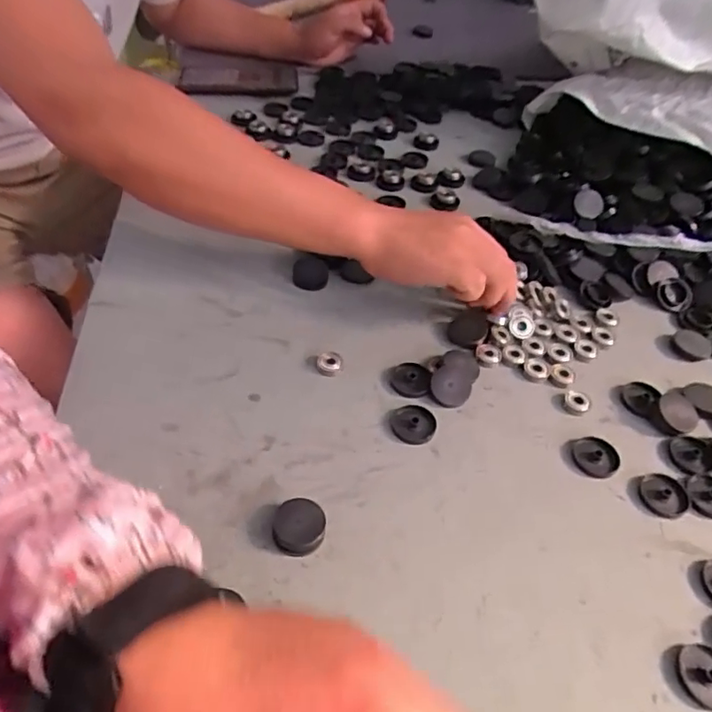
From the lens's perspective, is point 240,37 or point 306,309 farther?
point 240,37

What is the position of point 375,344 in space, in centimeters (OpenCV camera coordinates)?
(1.6, -0.9, 48.0)

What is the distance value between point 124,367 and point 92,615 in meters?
0.257

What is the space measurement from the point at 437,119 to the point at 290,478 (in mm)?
583

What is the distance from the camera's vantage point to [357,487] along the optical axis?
0.389 m

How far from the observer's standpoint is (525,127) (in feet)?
2.501

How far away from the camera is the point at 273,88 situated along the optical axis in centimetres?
77.7

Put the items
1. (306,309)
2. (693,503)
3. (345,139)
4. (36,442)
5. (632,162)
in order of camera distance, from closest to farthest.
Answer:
(36,442), (693,503), (306,309), (632,162), (345,139)

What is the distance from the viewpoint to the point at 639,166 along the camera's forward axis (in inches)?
25.29

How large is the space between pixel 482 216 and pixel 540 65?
433 millimetres

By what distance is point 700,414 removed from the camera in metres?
0.449

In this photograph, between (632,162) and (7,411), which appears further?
(632,162)

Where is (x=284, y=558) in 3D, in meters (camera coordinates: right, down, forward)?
(-0.044, 0.126, 0.351)

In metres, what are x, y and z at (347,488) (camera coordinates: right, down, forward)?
(-0.006, 0.091, 0.388)

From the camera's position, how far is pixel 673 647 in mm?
331

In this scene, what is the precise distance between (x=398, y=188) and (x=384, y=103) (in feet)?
0.766

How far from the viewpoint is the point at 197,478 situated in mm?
385

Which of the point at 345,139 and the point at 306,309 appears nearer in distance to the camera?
the point at 306,309

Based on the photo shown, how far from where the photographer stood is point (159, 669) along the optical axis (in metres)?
0.199

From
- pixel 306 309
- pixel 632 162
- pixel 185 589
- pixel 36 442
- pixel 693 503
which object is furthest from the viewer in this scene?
pixel 632 162

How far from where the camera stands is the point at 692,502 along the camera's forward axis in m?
0.398

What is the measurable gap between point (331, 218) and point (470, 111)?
482 mm

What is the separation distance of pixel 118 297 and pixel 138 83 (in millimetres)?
175
